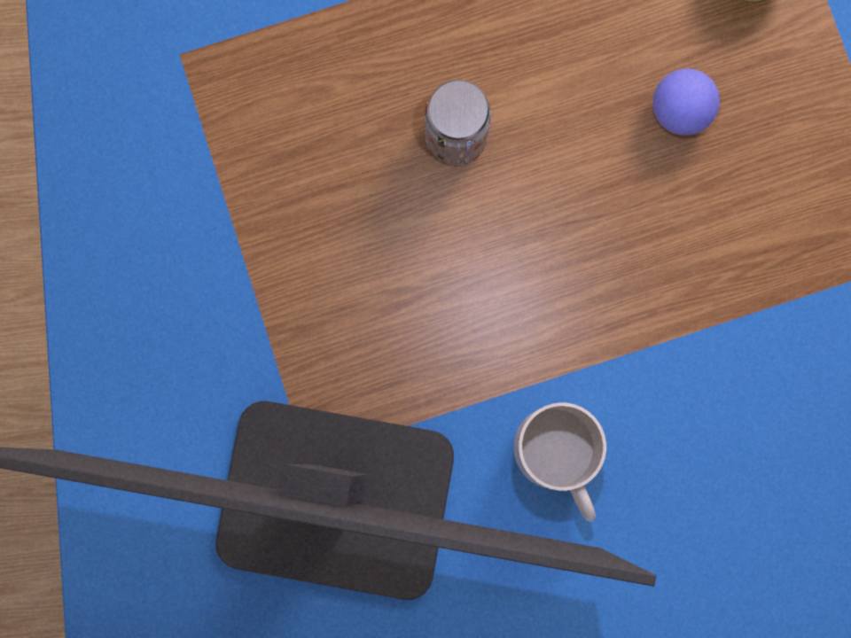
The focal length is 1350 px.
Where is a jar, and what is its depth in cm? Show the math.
Location: (457, 122)
Opposite edges: (425, 122), (489, 122)
Size in the image = 489 - 425 = 64 px
Real size ~ 6.2 cm
Distance = focal length * real size / size in the image = 1350 * 6.2 / 64 = 130.8 cm
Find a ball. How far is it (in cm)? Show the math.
Location: (686, 102)
Opposite edges: (671, 131), (701, 72)
Size in the image = sqrt((701 - 671)**2 + (131 - 72)**2) = 66 px
Real size ~ 6.5 cm
Distance = focal length * real size / size in the image = 1350 * 6.5 / 66 = 133.0 cm
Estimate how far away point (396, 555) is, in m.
1.34
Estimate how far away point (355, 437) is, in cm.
135.8
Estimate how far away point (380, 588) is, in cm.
134.1
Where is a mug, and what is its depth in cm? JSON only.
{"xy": [561, 450], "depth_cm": 136.1}
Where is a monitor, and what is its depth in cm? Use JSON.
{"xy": [324, 498], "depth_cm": 108.4}
